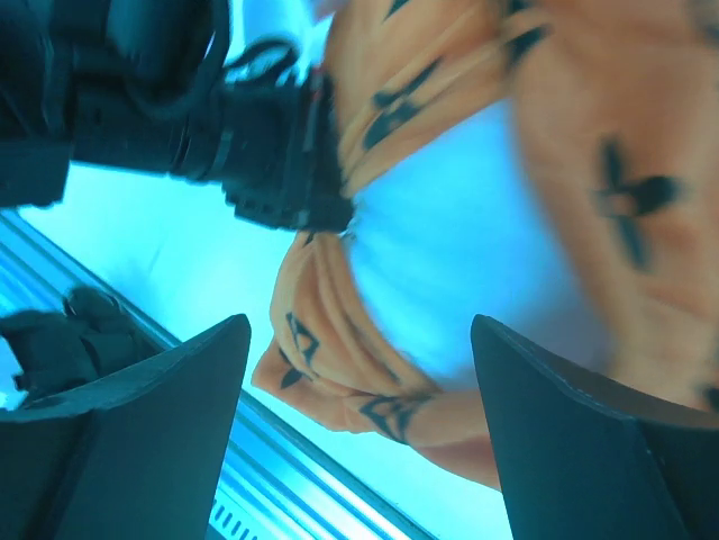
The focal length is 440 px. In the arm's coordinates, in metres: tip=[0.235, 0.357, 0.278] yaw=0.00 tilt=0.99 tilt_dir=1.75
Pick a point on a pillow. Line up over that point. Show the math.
Pillow: at (449, 241)
Spot straight below the gripper: (419, 320)
Offset right in the image ≈ 0.023 m
Offset up in the image ≈ 0.050 m
Image right, in the arm's axes = (cos(yaw), sin(yaw)) = (cos(0.00), sin(0.00)) = (1.000, 0.000)
Image up, in the arm's axes = (-sin(yaw), cos(yaw)) = (0.000, 1.000)
Move = offset right × image right + offset up × image up = 0.023 × (1.000, 0.000) + 0.050 × (0.000, 1.000) = (0.023, 0.050) m
Target = tip + move = (0.235, 0.357) + (0.023, 0.050) = (0.258, 0.407) m
Distance to move = √(0.023² + 0.050²) = 0.055 m
Lined up before the move (within 0.02 m)? 0.055 ≥ 0.02, so no
